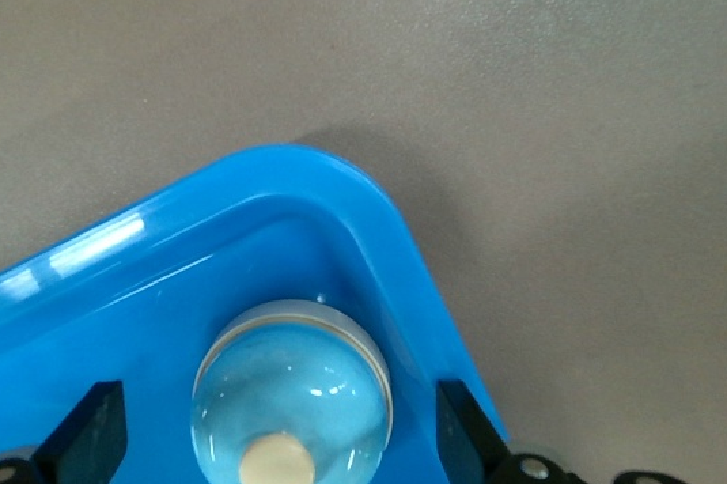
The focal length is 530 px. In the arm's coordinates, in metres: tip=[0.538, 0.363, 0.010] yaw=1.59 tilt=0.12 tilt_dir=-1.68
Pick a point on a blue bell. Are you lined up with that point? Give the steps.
Blue bell: pixel (291, 405)
Going straight down, the gripper lands at: (279, 388)
Gap right in the picture ≈ 0.007 m
Gap up in the picture ≈ 0.007 m, after correcting for the viewing angle (in raw pixels, the point is below the landing spot)
Picture right, in the arm's axes = (cos(yaw), sin(yaw)) = (cos(1.59), sin(1.59)) = (-0.019, 1.000)
Picture up, in the arm's axes = (-sin(yaw), cos(yaw)) = (-1.000, -0.019)
Move = gap right * picture right + gap up * picture up = 0.007 * (-0.019, 1.000) + 0.007 * (-1.000, -0.019) = (-0.007, 0.007) m
Target = tip + move = (0.538, 0.363) + (-0.007, 0.007) = (0.531, 0.370) m
Distance to move = sqrt((-0.007)^2 + 0.007^2) = 0.010 m
Lined up (within 0.02 m)? 0.010 < 0.02, so yes
